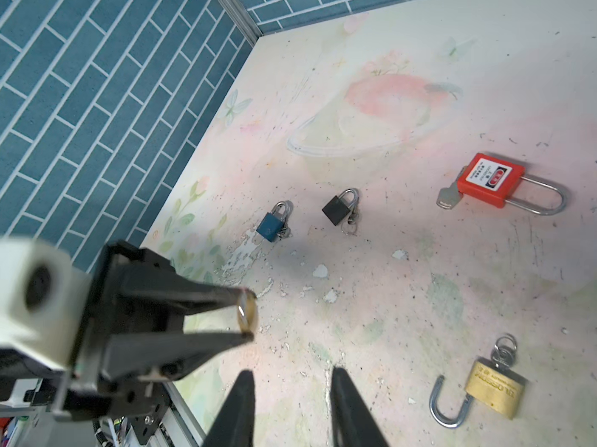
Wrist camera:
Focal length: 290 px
(1) Should the gripper move right or left so that it ends up farther from the blue padlock near (273, 226)?
Solution: right
(2) if the gripper shifts left, is it moving toward the black padlock near (336, 210)? Reply YES or NO.
Solution: NO.
(3) Looking across the image horizontally, which side of the large brass padlock near (494, 385) are the gripper fingers on?
Solution: left
(4) the move from the blue padlock near (273, 226) to the red padlock near (491, 177) in camera left/right, up/down, forward/back? Report lengths in centimetres.
Solution: right by 23, up by 5, back by 15
(5) Is the large brass padlock near (494, 385) a place that the black padlock near (336, 210) reaches by moving closer to the camera or farther from the camera?
Solution: closer
(6) In the image, to move the red padlock near (491, 177) to the large brass padlock near (494, 385), is the direction down or up?
Solution: down
(7) Which vertical direction in the frame gets the black padlock near (336, 210) over to the large brass padlock near (494, 385)?
Solution: down
